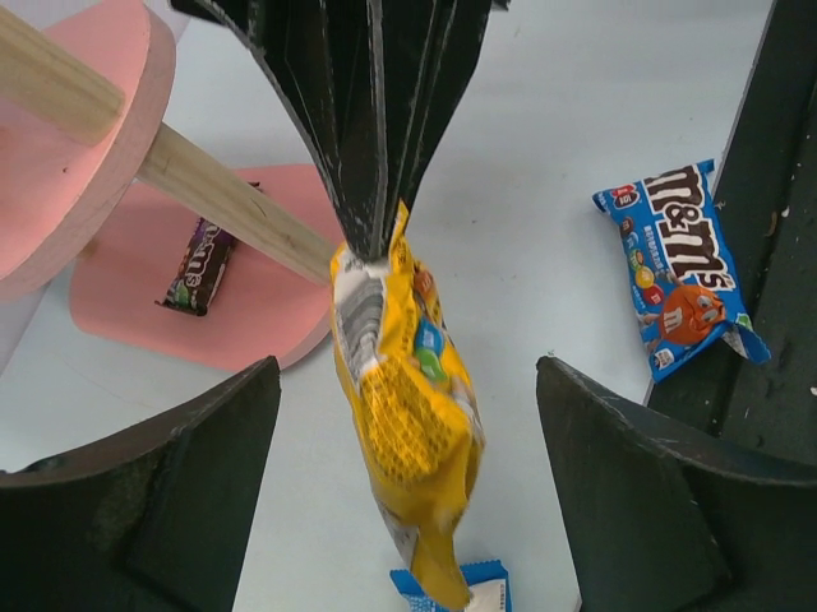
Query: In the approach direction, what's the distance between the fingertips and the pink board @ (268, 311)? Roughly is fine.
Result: 0.15 metres
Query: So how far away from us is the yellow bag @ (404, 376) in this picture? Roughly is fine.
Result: 0.11 metres
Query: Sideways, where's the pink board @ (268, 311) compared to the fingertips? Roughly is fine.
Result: 0.10 metres to the left
